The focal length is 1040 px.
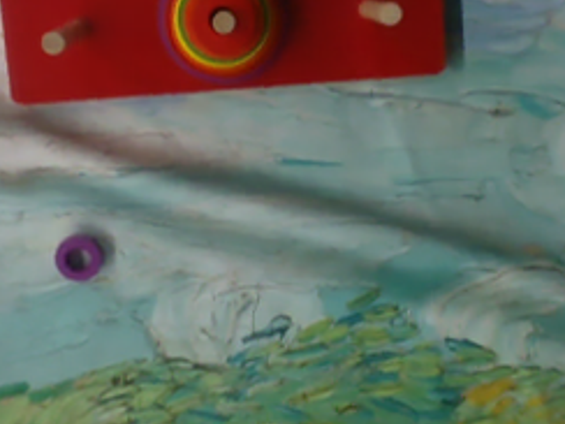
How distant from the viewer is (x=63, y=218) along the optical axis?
44.4 cm

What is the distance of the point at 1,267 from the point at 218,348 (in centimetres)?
10.0

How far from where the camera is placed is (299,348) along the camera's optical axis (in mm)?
463

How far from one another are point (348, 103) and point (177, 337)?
12.6 cm

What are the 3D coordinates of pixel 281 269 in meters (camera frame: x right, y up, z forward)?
(-0.001, -0.025, 0.455)

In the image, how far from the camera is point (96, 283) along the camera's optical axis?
1.480ft

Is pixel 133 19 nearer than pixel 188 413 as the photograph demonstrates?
Yes

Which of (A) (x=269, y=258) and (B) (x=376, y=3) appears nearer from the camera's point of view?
(B) (x=376, y=3)

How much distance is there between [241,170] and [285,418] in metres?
0.113

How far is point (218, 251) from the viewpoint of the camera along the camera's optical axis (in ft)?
1.481

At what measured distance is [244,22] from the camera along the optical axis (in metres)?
0.375

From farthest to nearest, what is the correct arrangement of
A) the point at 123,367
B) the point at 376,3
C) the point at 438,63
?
the point at 123,367 > the point at 438,63 > the point at 376,3

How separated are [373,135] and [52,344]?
0.543 ft

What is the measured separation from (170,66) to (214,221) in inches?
2.77

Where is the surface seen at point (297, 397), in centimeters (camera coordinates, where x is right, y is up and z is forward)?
(0.7, -8.2, 46.7)

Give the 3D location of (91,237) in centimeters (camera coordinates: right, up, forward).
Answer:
(-8.1, -1.1, 44.6)

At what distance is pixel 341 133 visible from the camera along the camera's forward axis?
1.459ft

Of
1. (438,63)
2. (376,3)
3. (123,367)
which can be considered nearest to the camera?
(376,3)

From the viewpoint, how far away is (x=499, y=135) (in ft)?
1.474

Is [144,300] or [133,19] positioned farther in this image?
[144,300]

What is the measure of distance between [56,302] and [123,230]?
4.3 cm

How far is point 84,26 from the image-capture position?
0.412 metres

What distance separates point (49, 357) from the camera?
1.498 feet
